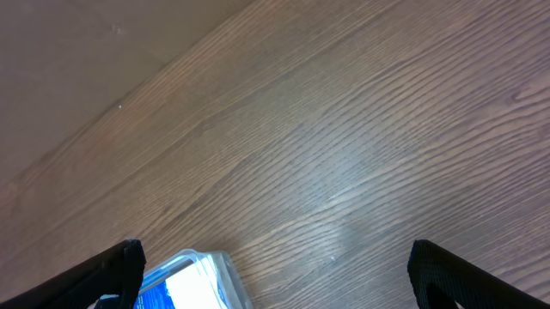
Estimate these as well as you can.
Could you estimate how far the surface at 409,130 is from the camera? Answer in a sentence.

Relative to the camera, the surface at 409,130 sits at a depth of 378 mm.

I want to know how far the surface at 409,130 is from the surface at 213,123. Answer in a sentence.

A straight line from the surface at 409,130 to the surface at 213,123 would be 307 mm long.

The surface at 515,165 or the surface at 221,131: which one is farther away from the camera? Answer in a sentence.

Comparing how far the surface at 515,165 and the surface at 221,131 are from the camera, the farther is the surface at 221,131.

Need depth of the surface at 27,67 from the camera. Answer in a sentence.

The z-distance from the camera to the surface at 27,67 is 429 mm.

Please compare the surface at 213,123 and the surface at 376,38 and say which is nearer to the camera. Answer in a sentence.

Measured from the camera, the closer of the surface at 213,123 and the surface at 376,38 is the surface at 376,38.

What depth does the camera see the surface at 373,153 at? Answer in a sentence.

The range from the camera to the surface at 373,153 is 388 mm.

what's the real distance the surface at 221,131 to the surface at 376,38
Answer in a sentence.

The distance separating the surface at 221,131 and the surface at 376,38 is roughly 285 mm.

Please compute the straight-line distance between the surface at 515,165 and the surface at 373,153. Answer in a sentence.

The surface at 515,165 and the surface at 373,153 are 162 mm apart.

